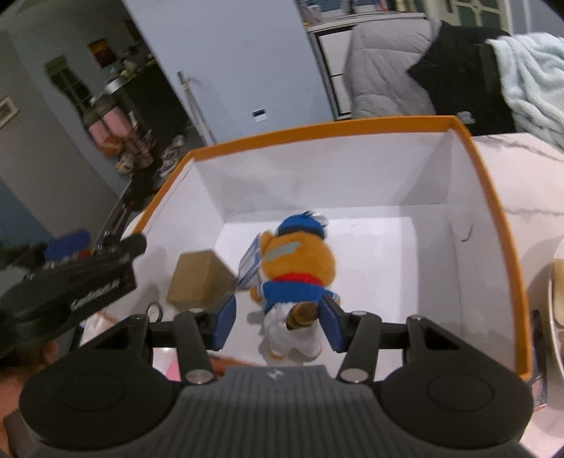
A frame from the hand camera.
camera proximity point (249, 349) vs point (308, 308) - Point (308, 308).
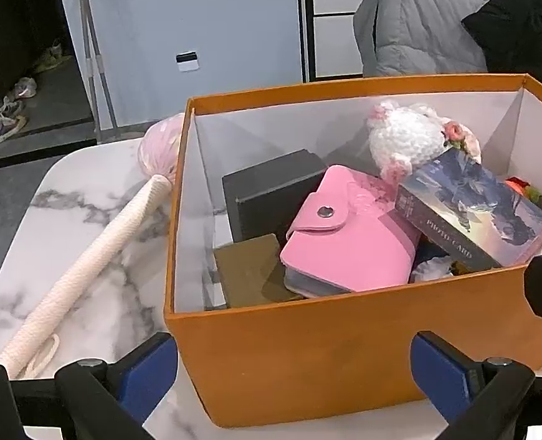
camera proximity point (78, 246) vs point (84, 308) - Point (84, 308).
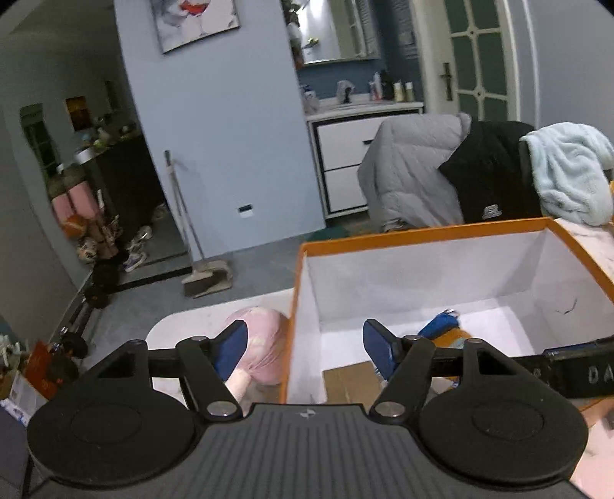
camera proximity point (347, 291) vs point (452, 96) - Point (347, 291).
